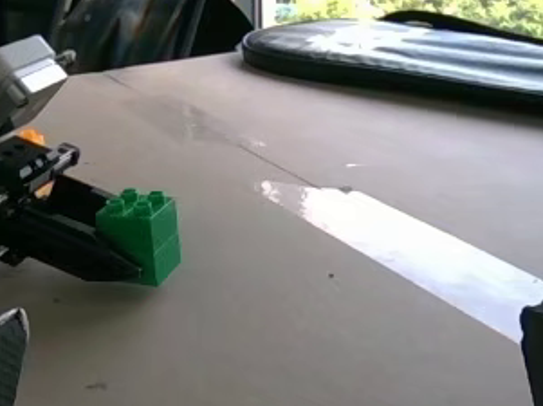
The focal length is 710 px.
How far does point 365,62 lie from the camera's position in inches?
28.60

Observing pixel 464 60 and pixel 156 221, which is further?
pixel 464 60

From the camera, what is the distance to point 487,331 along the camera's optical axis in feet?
1.106

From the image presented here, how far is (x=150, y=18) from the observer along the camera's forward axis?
1.025 m

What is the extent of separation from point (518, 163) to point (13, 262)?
363 millimetres

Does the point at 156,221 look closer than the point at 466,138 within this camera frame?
Yes

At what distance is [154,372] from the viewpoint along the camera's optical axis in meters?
0.306

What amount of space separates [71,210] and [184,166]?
0.168 m

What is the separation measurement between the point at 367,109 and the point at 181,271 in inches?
13.68

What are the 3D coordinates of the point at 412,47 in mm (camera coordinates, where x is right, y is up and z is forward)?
(145, 161, 768)

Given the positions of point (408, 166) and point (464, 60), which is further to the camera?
point (464, 60)

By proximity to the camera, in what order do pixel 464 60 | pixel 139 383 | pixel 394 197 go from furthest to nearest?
pixel 464 60 > pixel 394 197 > pixel 139 383

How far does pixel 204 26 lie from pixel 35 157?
0.729 m

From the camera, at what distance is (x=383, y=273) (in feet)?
1.273

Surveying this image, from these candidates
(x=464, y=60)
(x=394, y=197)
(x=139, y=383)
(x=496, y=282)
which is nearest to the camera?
(x=139, y=383)

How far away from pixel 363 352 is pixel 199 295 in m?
0.093

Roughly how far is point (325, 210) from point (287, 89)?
0.314 meters

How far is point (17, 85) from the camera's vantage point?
326 millimetres

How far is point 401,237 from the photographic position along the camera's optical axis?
426mm

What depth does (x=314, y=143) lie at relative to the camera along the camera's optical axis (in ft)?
1.920

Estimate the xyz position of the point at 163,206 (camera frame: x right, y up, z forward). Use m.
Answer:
(-0.056, -0.002, 0.365)

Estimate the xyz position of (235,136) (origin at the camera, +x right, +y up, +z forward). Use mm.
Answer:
(-32, 56, 611)

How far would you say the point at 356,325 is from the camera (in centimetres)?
34.3
